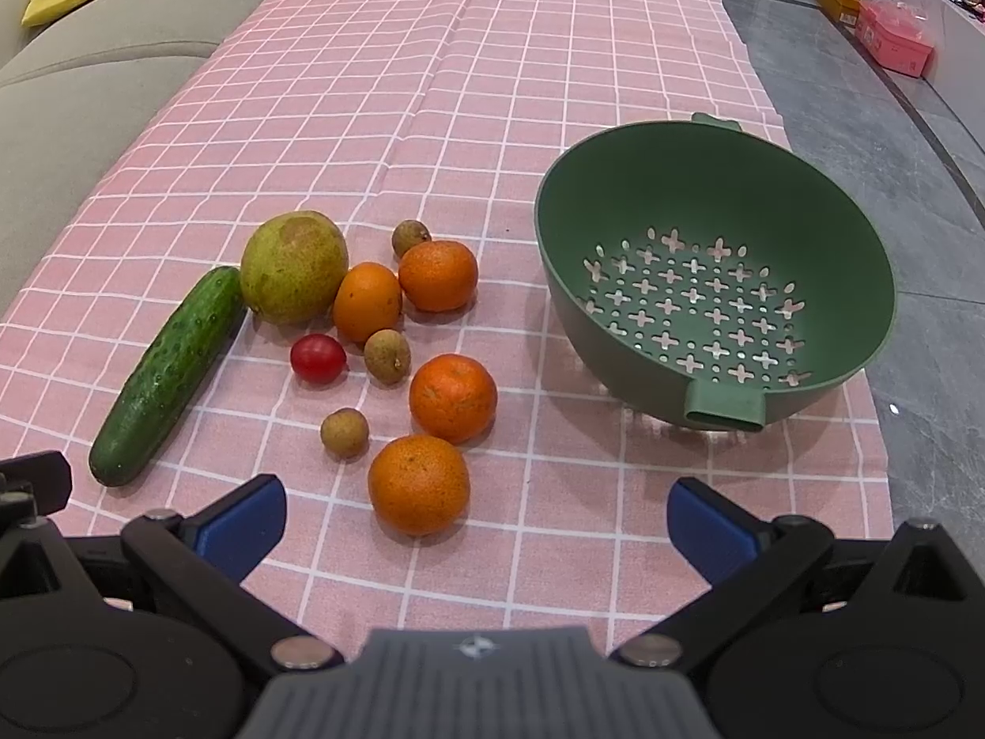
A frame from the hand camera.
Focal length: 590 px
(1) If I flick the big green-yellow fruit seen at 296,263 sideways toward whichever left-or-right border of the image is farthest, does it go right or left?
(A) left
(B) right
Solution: B
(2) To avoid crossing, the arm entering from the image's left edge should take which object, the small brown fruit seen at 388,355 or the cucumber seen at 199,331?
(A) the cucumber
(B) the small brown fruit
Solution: A
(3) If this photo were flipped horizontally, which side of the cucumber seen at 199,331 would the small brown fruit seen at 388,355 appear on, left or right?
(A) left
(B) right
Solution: A
